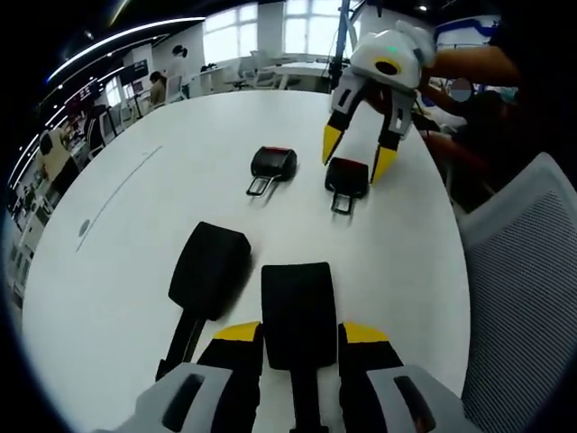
- farther one between the spot at (185,159) and the spot at (360,226): spot at (185,159)
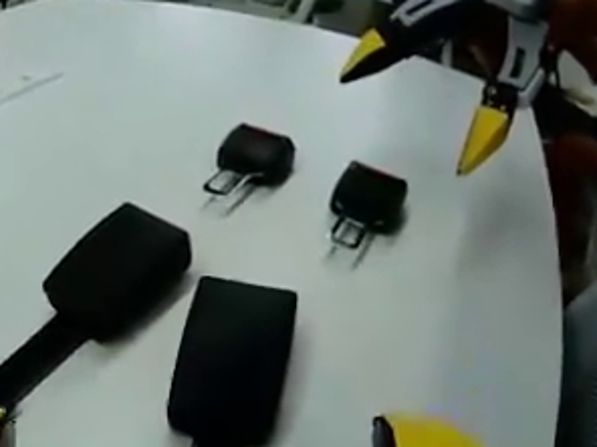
- farther one between the spot at (424,180) and the spot at (499,256): spot at (424,180)
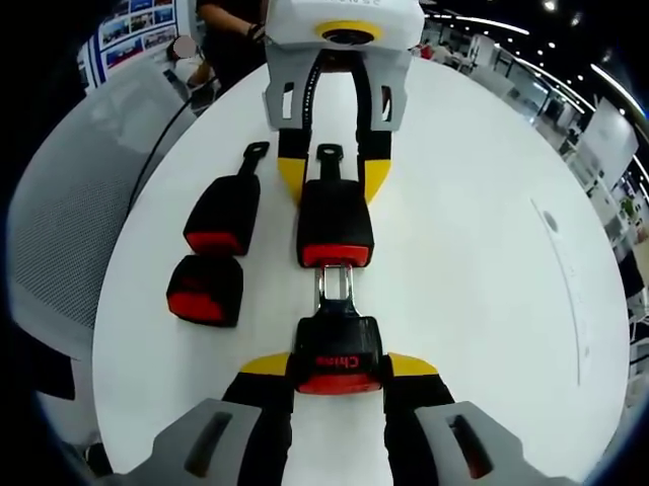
- farther one between the spot at (402,259) and the spot at (253,357): spot at (402,259)
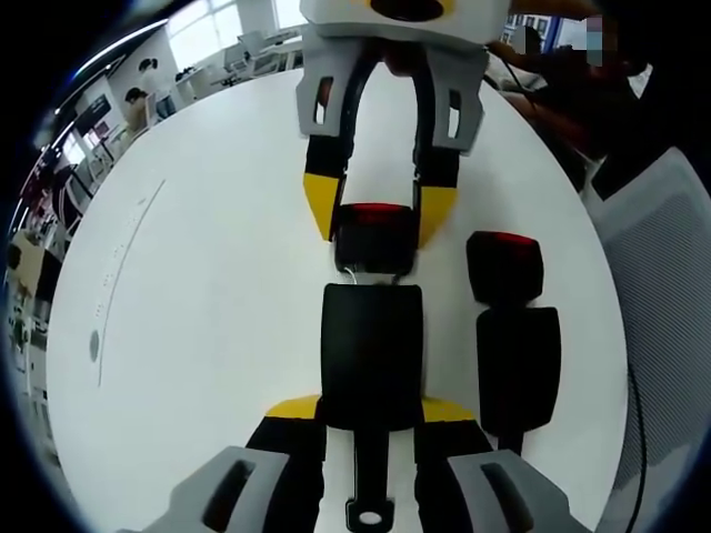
- farther one between the spot at (260,309) and the spot at (328,94): spot at (260,309)
